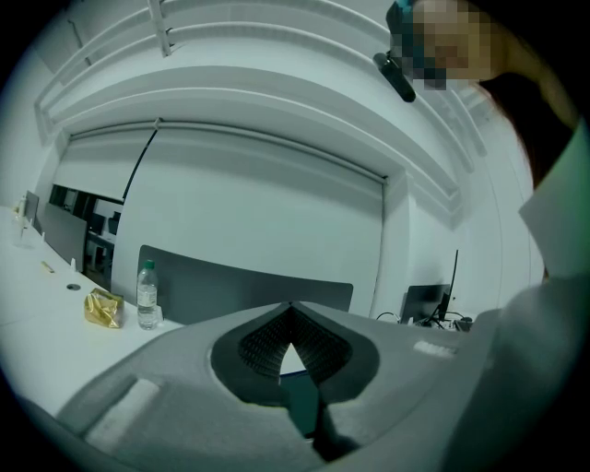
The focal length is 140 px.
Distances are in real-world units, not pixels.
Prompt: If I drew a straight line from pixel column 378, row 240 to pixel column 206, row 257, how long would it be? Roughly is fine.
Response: Around 111 cm, point to point.

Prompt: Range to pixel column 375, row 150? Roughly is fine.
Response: 75 cm or so.

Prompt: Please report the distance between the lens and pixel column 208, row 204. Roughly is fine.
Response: Roughly 68 cm from the viewpoint.

